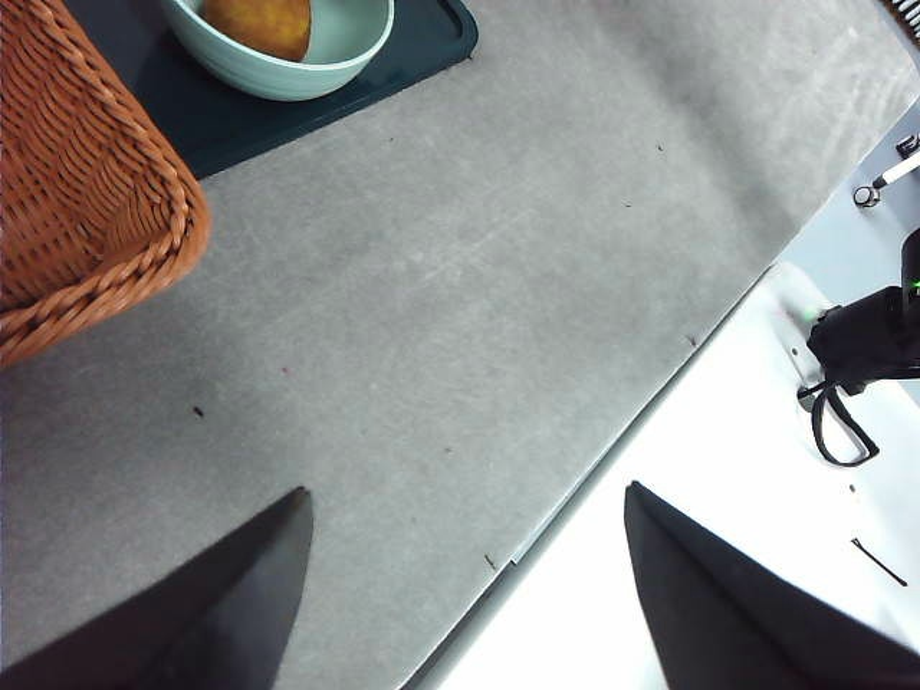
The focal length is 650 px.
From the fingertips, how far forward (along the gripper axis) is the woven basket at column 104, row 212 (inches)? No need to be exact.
7 in
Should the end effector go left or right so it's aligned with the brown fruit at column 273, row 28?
Left
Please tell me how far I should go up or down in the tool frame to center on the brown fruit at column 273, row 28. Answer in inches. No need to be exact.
Up: 4 in
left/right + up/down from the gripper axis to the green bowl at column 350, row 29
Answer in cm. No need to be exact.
Left: 7 cm, then up: 11 cm
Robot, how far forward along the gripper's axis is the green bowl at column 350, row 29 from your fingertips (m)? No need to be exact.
0.30 m
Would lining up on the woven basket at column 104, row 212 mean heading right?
No
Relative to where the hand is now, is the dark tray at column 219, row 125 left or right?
Left
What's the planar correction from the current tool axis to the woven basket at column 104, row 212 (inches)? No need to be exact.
Left: 6 in, then up: 1 in
